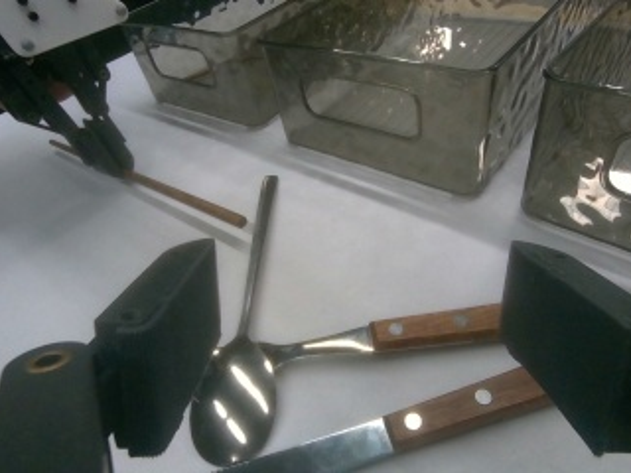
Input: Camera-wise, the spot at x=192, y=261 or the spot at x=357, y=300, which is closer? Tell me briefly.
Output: Should be the spot at x=192, y=261.
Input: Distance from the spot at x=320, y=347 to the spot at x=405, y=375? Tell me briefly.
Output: 0.037 m
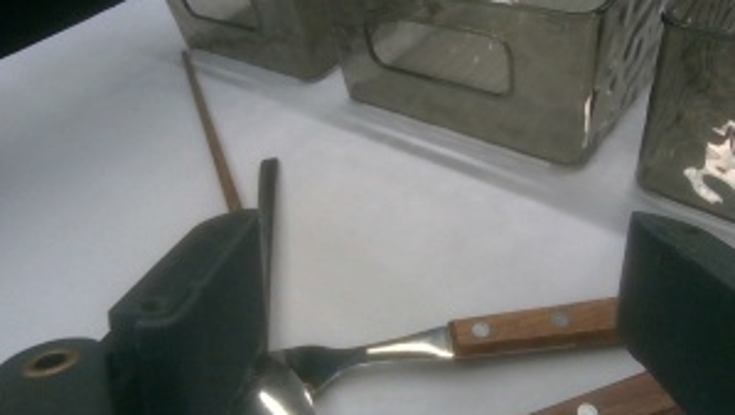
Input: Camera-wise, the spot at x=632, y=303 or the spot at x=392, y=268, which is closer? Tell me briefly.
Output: Should be the spot at x=632, y=303.
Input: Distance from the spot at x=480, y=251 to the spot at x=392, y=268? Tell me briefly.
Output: 0.038 m
